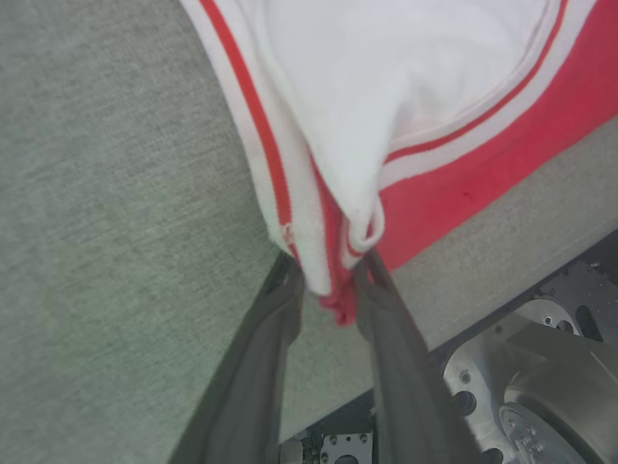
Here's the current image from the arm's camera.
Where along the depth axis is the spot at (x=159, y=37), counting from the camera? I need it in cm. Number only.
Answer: 9.9
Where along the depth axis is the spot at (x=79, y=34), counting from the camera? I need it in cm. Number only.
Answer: 9.8
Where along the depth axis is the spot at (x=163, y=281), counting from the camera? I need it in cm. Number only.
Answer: 10.5
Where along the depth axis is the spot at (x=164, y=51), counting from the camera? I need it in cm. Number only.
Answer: 9.9
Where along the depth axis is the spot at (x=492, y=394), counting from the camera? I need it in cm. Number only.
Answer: 28.9
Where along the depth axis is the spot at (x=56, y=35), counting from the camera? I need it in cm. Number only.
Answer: 9.7
